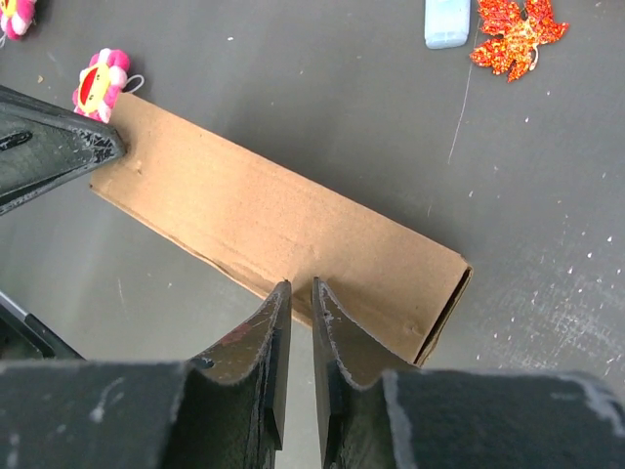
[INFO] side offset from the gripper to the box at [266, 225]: left by 0.015 metres
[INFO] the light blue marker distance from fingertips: 0.170 metres
